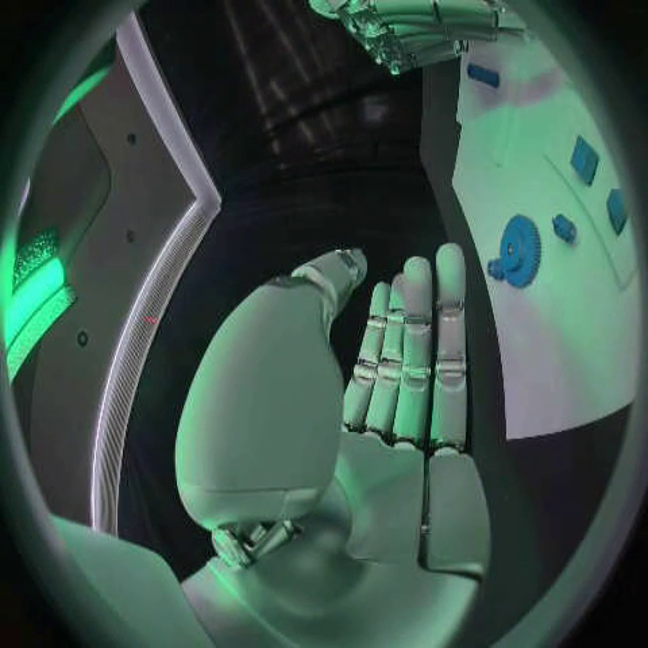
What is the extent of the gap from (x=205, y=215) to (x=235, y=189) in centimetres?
33.6

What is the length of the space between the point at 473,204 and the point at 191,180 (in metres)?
1.815

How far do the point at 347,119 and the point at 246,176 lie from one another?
0.893 m

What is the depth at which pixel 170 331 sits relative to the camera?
878 mm

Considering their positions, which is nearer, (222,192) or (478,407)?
(478,407)

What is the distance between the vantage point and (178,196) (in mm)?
1053

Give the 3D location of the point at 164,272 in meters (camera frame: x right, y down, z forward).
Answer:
(-1.107, -0.286, 0.956)

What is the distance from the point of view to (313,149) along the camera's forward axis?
1.103 meters

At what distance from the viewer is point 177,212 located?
105.4 centimetres

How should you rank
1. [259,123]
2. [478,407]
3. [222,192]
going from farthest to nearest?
[222,192]
[259,123]
[478,407]

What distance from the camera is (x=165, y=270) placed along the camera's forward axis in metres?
0.966

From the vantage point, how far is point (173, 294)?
1.010 m

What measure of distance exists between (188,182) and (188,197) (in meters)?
0.117

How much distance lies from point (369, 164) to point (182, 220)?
4.680 ft

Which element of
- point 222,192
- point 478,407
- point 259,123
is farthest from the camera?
point 222,192

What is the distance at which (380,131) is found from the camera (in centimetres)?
93.8

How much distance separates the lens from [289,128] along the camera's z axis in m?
1.016

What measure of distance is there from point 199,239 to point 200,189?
38.2 centimetres

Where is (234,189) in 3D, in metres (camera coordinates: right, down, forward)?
(-0.825, -0.971, 1.377)

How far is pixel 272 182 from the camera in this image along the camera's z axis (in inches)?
52.20

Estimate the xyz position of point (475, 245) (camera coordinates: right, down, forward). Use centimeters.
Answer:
(23.4, -9.9, 22.1)
